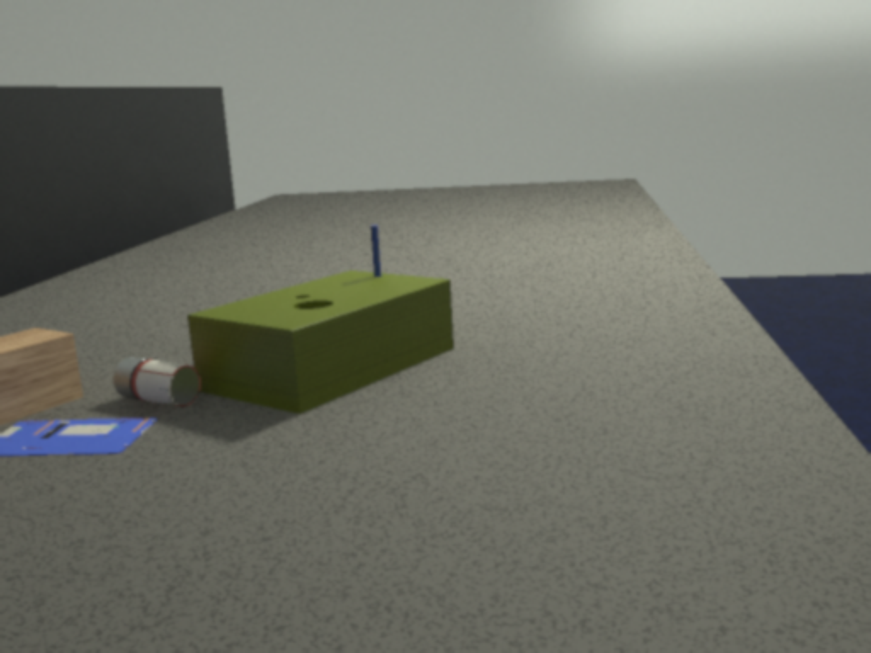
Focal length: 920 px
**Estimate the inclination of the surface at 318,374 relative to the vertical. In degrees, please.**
0

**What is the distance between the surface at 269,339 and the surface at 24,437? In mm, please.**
149

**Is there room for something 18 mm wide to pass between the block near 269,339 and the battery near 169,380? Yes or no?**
no

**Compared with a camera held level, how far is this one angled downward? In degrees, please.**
14

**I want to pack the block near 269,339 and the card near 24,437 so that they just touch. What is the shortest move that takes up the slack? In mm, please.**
48

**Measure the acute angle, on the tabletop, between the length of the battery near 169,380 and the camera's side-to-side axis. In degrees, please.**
31

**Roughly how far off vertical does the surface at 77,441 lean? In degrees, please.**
90

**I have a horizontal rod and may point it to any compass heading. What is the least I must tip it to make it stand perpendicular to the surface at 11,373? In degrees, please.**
0

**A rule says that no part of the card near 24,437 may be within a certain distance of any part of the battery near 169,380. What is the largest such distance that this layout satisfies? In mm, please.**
16

